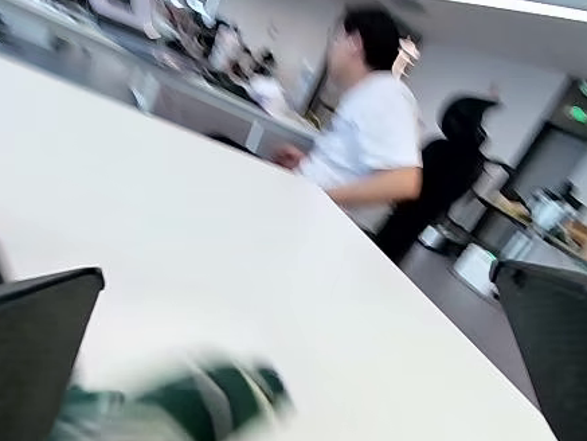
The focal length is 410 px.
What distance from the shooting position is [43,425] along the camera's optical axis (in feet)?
0.261

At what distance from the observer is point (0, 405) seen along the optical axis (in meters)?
0.063

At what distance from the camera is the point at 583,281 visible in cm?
7.0

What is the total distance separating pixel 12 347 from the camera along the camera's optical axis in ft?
0.220

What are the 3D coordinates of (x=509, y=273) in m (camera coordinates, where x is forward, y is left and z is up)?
(0.092, -0.050, -0.012)

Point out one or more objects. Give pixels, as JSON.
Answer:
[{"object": "green exit sign", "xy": [580, 114]}]

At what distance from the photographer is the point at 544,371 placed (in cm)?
7.9

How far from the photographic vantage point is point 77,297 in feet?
0.297

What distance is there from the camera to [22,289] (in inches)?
2.86

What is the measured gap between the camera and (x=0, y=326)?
6.4 centimetres
